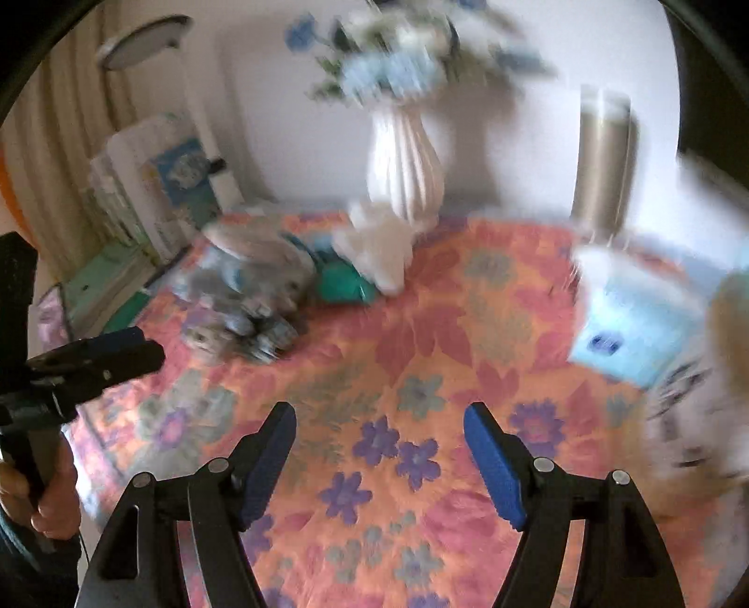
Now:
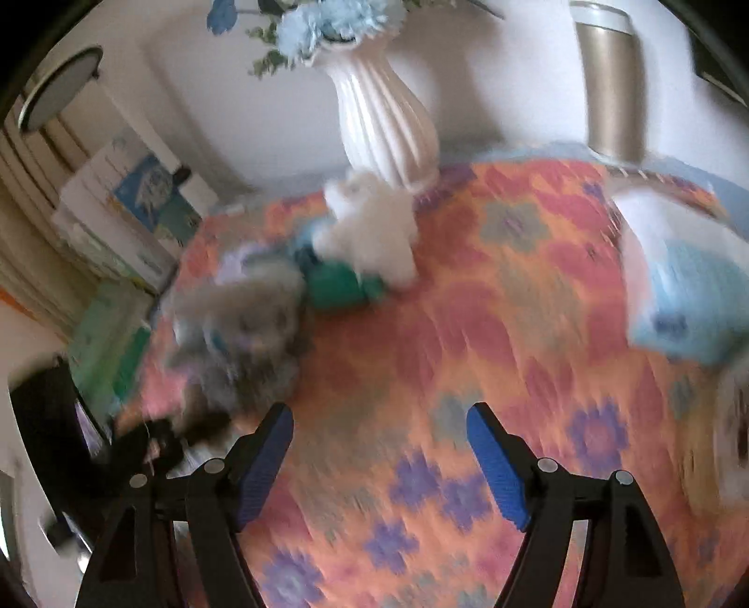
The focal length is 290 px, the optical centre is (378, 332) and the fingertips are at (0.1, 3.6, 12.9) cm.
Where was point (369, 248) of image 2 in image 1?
[375, 259]
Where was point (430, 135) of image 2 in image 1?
[438, 186]
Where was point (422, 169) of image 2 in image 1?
[425, 211]
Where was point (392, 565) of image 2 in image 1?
[343, 516]
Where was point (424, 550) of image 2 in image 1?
[376, 504]
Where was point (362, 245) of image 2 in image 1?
[370, 255]
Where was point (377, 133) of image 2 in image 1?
[397, 174]
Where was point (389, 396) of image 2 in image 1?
[365, 374]
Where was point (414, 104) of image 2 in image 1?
[432, 158]
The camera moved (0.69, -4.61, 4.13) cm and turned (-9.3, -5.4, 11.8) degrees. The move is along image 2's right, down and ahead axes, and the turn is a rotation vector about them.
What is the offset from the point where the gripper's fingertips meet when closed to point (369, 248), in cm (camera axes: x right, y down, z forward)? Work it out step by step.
Match in image 1: (375, 259)
Lens distortion: small
With the camera's turn undone = (375, 259) rotated by (9.3, 5.4, -11.8) degrees = (382, 206)
Parallax in y = 206 - 248 = -42 px
Pixels from centre = 206 - 332 = -126 px
Depth = (focal length × move down - pixels from centre × move ahead) / parallax = (290 × (-4.61) - (-126) × 4.13) / (-42) = (-1336.9 - (-520.38)) / (-42) = -816.52 / (-42) = 19.4 cm
Right of the camera ≈ -0.6 cm
Down from the camera ≈ -5.8 cm
From the fingertips = (right, down, depth) - fingertips = (-0.6, -5.8, 19.4) - (0.1, 3.6, 12.9) = (-0.7, -9.4, 6.5) cm
Is that point where the fingertips would close? no
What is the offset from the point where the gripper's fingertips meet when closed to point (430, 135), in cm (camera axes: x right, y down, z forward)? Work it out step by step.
Match in image 1: (438, 186)
Lens distortion: too large to triangulate
Estimated depth ≈ 22.7 cm
Right of the camera ≈ 5.0 cm
Down from the camera ≈ -18.9 cm
From the fingertips = (right, down, depth) - fingertips = (5.0, -18.9, 22.7) - (0.1, 3.6, 12.9) = (4.9, -22.5, 9.8) cm
Is that point where the fingertips would close? no
